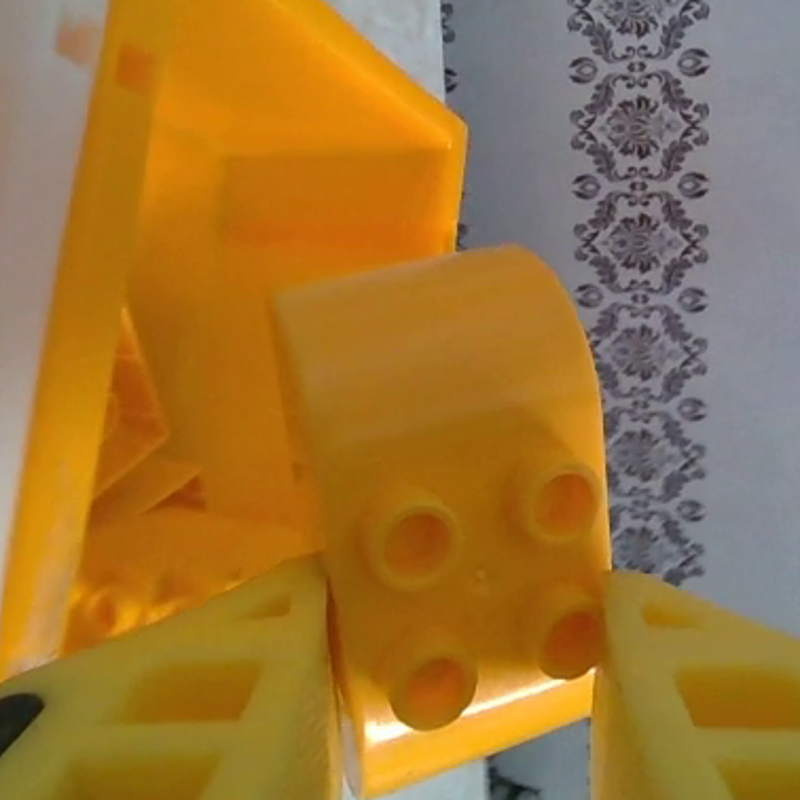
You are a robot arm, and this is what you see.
Width across the orange-yellow studded plastic brick, please. Tell me briefly. Answer: Probably around 2.9 centimetres.
I need to know which of the orange bin and the orange-yellow studded plastic brick is farther from the camera. Answer in a sentence. Answer: The orange bin is the more distant one.
Judging from the image, how far is the orange bin at (x=255, y=113) from the orange-yellow studded plastic brick at (x=458, y=517)? Tell me briefly. Answer: Close to 15.7 centimetres.
What length does the orange-yellow studded plastic brick have? Tell me briefly. Answer: Estimated 5.4 centimetres.
